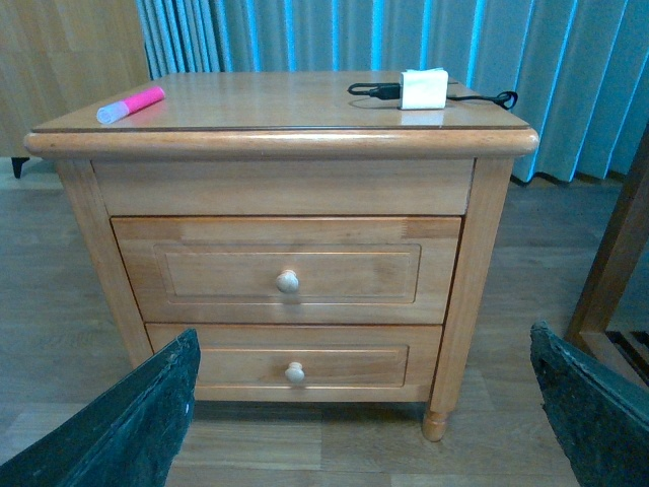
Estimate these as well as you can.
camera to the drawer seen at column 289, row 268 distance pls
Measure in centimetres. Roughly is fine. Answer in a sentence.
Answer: From where the picture was taken, the drawer seen at column 289, row 268 is about 45 cm away.
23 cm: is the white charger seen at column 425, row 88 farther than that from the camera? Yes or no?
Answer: yes
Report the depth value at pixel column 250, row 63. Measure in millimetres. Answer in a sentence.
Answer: In this image, the depth of pixel column 250, row 63 is roughly 1380 mm.
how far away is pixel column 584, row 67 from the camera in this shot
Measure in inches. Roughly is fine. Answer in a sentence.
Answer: The range from the camera to pixel column 584, row 67 is 52 in.
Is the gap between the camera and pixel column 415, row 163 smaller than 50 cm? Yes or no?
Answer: yes
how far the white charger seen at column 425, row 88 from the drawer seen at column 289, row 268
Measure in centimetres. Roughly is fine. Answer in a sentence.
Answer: The distance of the white charger seen at column 425, row 88 from the drawer seen at column 289, row 268 is about 24 cm.
